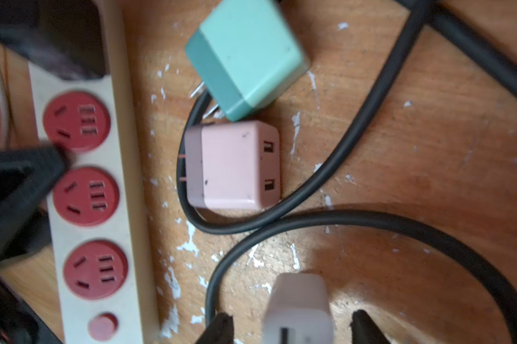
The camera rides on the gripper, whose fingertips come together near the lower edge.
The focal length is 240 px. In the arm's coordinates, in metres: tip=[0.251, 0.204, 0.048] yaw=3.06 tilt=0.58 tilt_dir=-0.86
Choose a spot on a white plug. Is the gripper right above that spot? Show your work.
White plug: pixel (297, 330)
Spot straight below the gripper: (293, 324)
Gap right in the image ~ 0.006 m
Gap up in the image ~ 0.004 m
Image right, in the arm's axes = (cos(yaw), sin(yaw)) = (cos(3.06), sin(3.06)) = (-0.997, 0.082)
Image up, in the arm's axes = (-sin(yaw), cos(yaw)) = (-0.082, -0.997)
Move = gap right * image right + gap up * image up = 0.006 * (-0.997, 0.082) + 0.004 * (-0.082, -0.997) = (-0.006, -0.003) m
Target = tip + move = (0.251, 0.204) + (-0.006, -0.003) = (0.245, 0.201) m
Length of the move = sqrt((-0.006)**2 + (-0.003)**2) = 0.007 m
Lined up (within 0.02 m)? 0.007 < 0.02, so yes
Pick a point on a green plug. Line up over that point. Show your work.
Green plug: pixel (246, 51)
Spot straight below the gripper: (293, 324)
Gap right in the image ~ -0.026 m
Gap up in the image ~ 0.106 m
Image right, in the arm's axes = (cos(yaw), sin(yaw)) = (cos(3.06), sin(3.06)) = (-0.997, 0.082)
Image up, in the arm's axes = (-sin(yaw), cos(yaw)) = (-0.082, -0.997)
Move = gap right * image right + gap up * image up = -0.026 * (-0.997, 0.082) + 0.106 * (-0.082, -0.997) = (0.017, -0.108) m
Target = tip + move = (0.251, 0.204) + (0.017, -0.108) = (0.268, 0.096) m
Length of the move = sqrt(0.017**2 + (-0.108)**2) = 0.109 m
Already lined up (within 0.02 m)? 0.109 >= 0.02, so no
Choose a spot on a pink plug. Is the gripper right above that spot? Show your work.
Pink plug: pixel (231, 165)
Spot straight below the gripper: (293, 324)
Gap right in the image ~ -0.037 m
Gap up in the image ~ 0.060 m
Image right, in the arm's axes = (cos(yaw), sin(yaw)) = (cos(3.06), sin(3.06)) = (-0.997, 0.082)
Image up, in the arm's axes = (-sin(yaw), cos(yaw)) = (-0.082, -0.997)
Move = gap right * image right + gap up * image up = -0.037 * (-0.997, 0.082) + 0.060 * (-0.082, -0.997) = (0.032, -0.063) m
Target = tip + move = (0.251, 0.204) + (0.032, -0.063) = (0.283, 0.141) m
Length of the move = sqrt(0.032**2 + (-0.063)**2) = 0.071 m
Lined up (within 0.02 m)? 0.071 >= 0.02, so no
